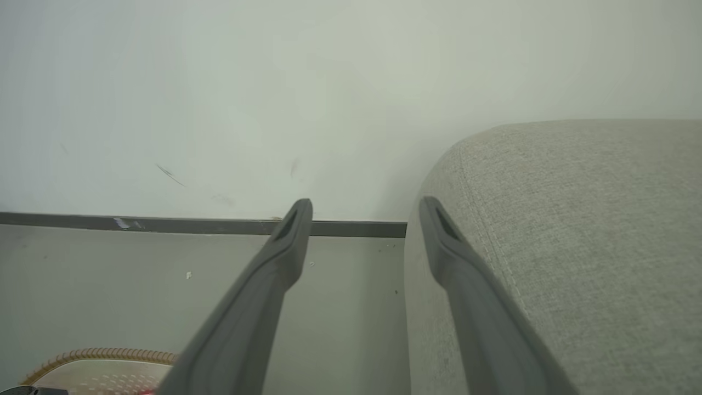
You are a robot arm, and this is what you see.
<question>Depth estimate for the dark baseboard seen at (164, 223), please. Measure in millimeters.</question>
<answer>606 mm</answer>
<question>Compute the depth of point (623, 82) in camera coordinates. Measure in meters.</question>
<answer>0.325 m</answer>
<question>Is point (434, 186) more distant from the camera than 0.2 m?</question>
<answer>Yes</answer>
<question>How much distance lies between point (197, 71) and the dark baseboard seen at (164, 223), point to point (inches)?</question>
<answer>15.4 in</answer>
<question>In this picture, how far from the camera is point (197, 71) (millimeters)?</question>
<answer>373 mm</answer>
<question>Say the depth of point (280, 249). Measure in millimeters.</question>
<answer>83 mm</answer>
